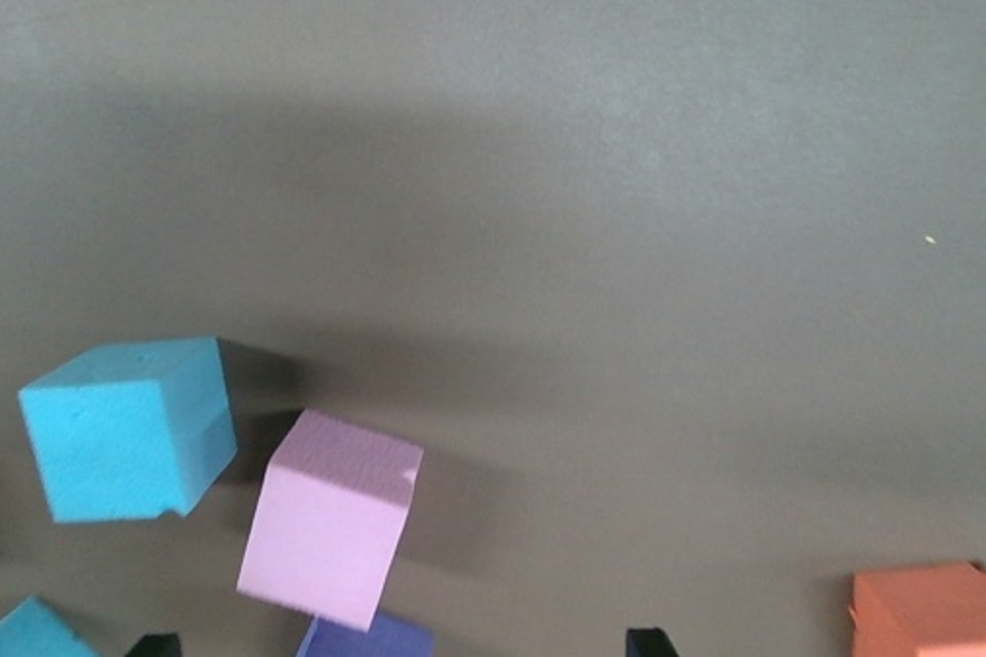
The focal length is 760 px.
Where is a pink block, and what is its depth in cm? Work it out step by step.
Location: (327, 516)
Endpoints: (300, 609), (358, 426)
Span in pixels = sqrt((358 - 300)**2 + (609 - 426)**2) = 192 px
Physical span ~ 8.4 cm
Depth = focal length * physical span / span in pixels = 760 * 8.4 / 192 = 33.2 cm
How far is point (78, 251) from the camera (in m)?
0.338
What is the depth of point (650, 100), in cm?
30.1
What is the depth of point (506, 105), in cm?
30.6
